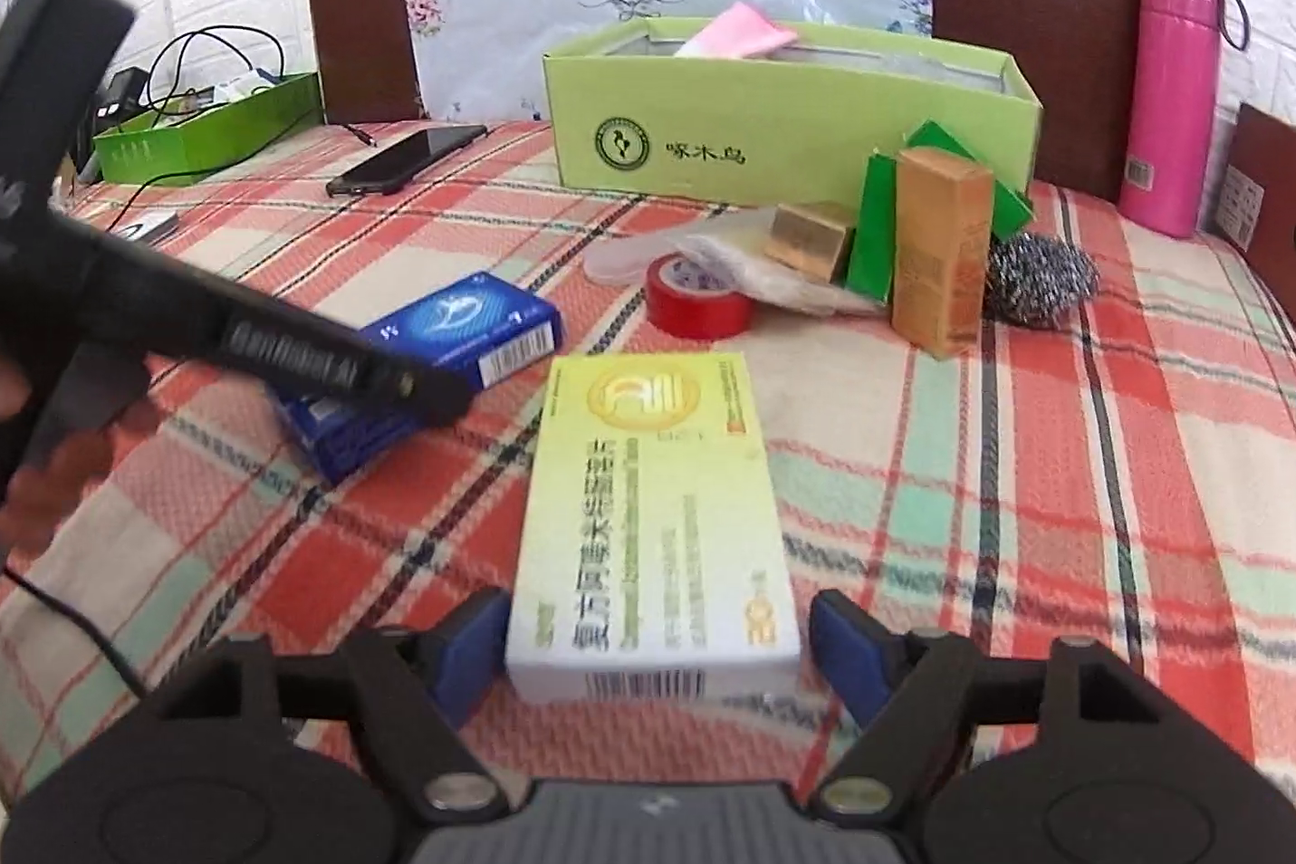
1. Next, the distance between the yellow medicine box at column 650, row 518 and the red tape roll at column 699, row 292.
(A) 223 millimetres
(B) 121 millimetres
(B) 121 millimetres
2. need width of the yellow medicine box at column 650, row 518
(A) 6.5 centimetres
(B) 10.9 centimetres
(A) 6.5 centimetres
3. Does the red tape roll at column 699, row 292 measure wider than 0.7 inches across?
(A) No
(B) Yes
(B) Yes
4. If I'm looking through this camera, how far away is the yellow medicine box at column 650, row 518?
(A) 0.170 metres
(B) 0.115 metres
(A) 0.170 metres
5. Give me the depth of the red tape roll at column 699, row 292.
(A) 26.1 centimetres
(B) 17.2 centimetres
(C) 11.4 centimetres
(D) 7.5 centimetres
(A) 26.1 centimetres
